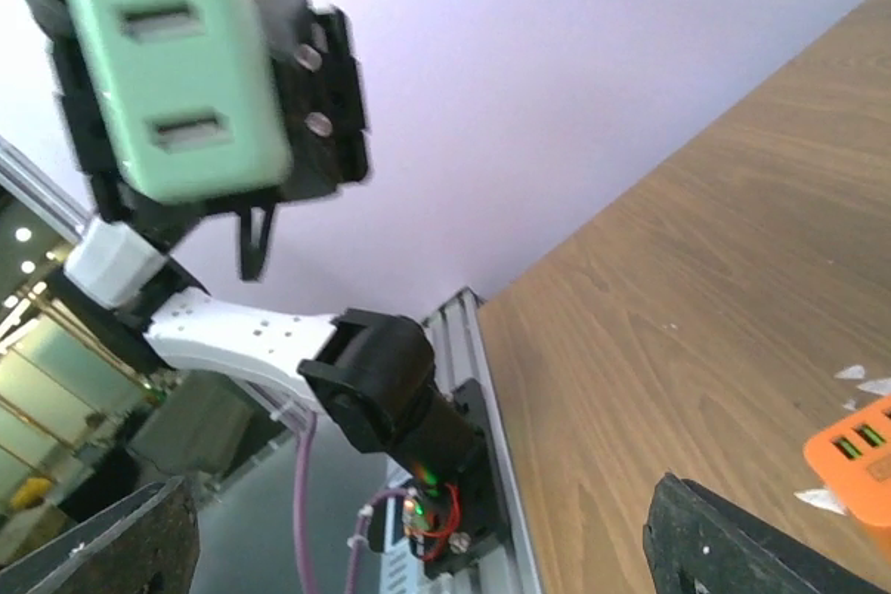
Q: Should the jaws be shifted right to match up with the orange power strip? Format: JSON
A: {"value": true}
Q: How far in the gripper's pointing direction does the orange power strip lie beyond the fingertips in centimeters? Format: JSON
A: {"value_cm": 11}
